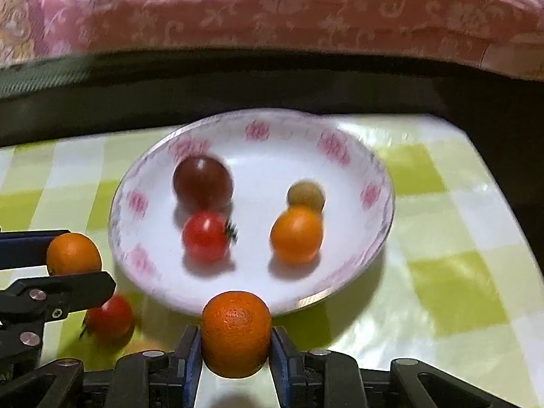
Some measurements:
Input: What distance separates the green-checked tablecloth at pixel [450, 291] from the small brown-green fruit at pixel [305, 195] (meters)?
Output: 0.110m
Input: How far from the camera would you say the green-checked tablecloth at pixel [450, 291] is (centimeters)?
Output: 21.7cm
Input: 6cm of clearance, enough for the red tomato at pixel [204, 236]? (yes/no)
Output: Yes
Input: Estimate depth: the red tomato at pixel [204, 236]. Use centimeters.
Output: 23.2cm
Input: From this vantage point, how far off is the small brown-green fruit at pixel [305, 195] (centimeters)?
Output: 25.1cm
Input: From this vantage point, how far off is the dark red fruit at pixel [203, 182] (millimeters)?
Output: 252mm
